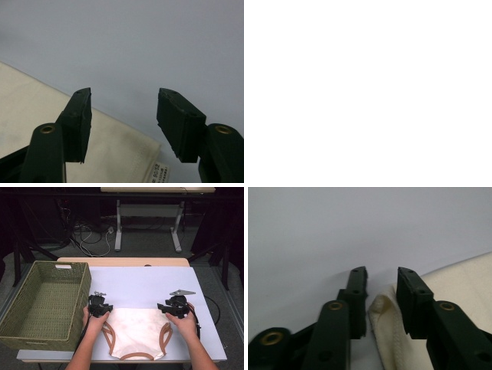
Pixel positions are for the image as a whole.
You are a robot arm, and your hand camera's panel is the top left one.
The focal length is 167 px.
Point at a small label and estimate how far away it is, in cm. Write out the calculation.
Position in the image: (158, 173)
Endpoints: (149, 172), (169, 172)
Apparent size = 169 - 149 = 20 px
True size: about 1.5 cm
Depth = focal length * true size / apparent size = 167 * 1.5 / 20 = 12.5 cm
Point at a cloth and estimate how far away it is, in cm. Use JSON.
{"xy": [5, 114], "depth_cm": 16.6}
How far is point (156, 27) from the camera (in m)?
0.207
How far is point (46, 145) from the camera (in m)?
0.062
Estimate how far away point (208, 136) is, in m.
0.065
